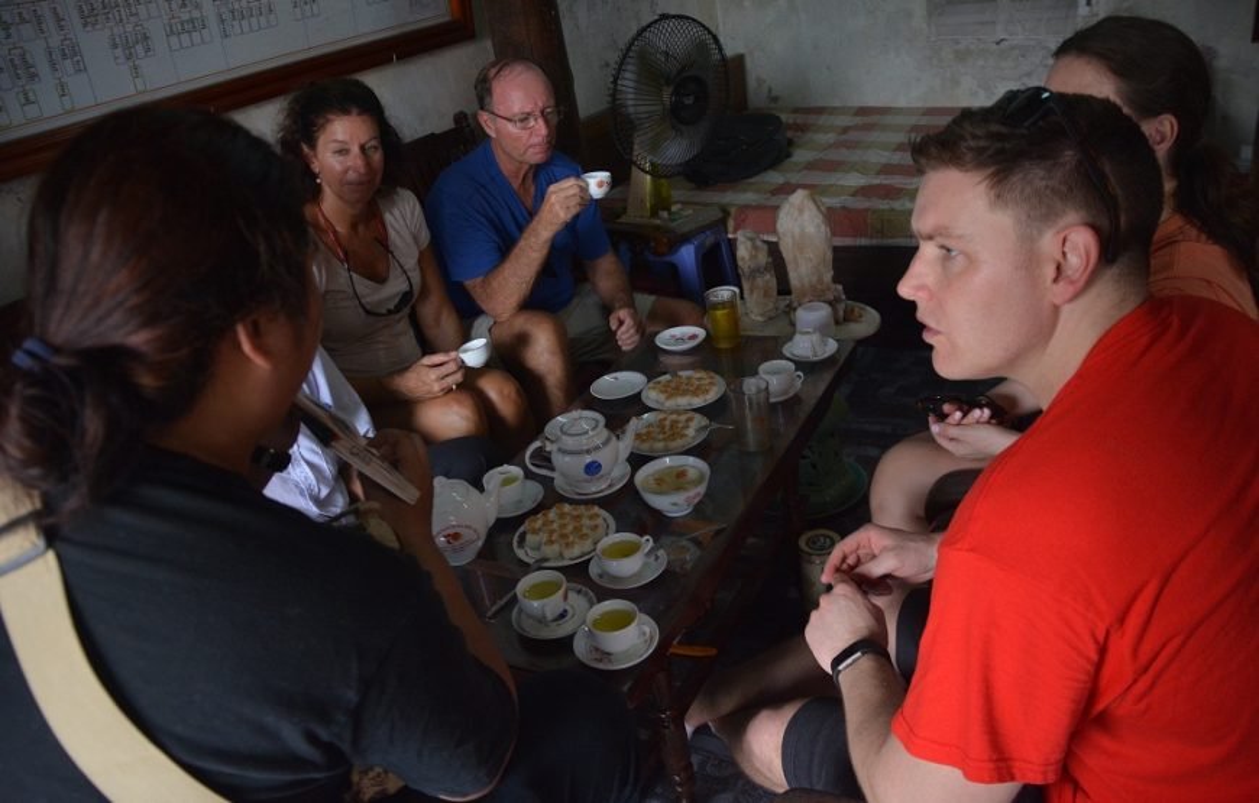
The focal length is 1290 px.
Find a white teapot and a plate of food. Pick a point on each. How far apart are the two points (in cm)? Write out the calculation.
White teapot: pixel (583, 450), depth ~ 213.7 cm
Plate of food: pixel (562, 534), depth ~ 202.4 cm
Difference in the image plane ~ 13.1 cm
Depth difference = 213.7 - 202.4 = 11.3 cm
Total distance = sqrt(difference in the image plane**2 + depth difference**2) = sqrt(13.1**2 + 11.3**2) = 17.3 cm
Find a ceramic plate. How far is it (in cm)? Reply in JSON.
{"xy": [557, 560], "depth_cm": 198.8}
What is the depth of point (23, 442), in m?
1.23
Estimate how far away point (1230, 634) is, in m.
1.32
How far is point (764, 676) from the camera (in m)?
2.05
